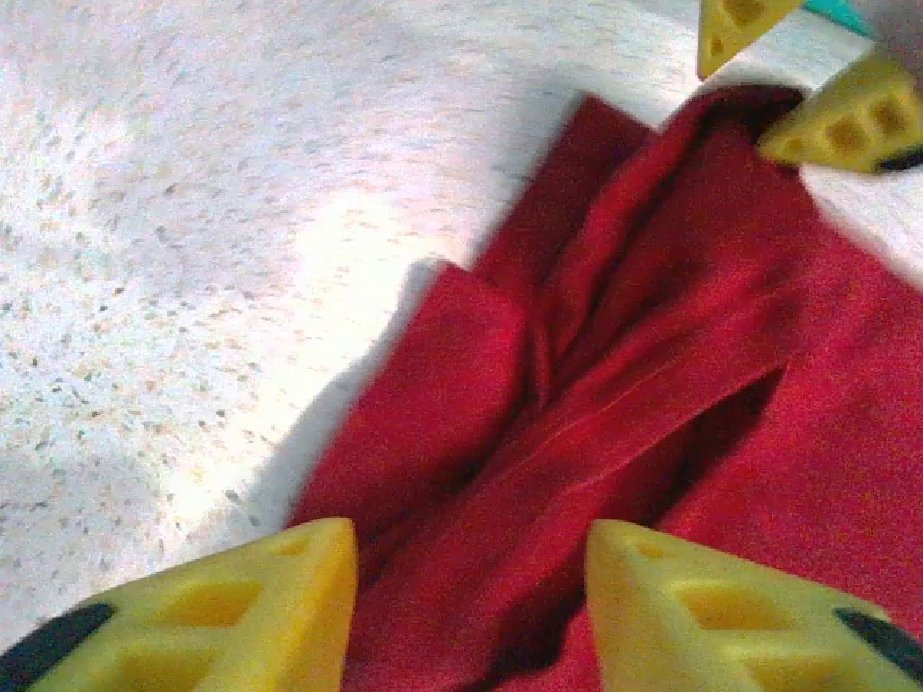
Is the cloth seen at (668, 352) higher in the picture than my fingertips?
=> Yep
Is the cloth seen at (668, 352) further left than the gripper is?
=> Nope
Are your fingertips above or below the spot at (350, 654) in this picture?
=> Above
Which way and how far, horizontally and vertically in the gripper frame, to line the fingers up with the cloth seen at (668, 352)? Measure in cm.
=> Right 7.1 centimetres, then down 2.1 centimetres
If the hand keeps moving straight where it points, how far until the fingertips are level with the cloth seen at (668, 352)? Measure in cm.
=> 11.2 centimetres
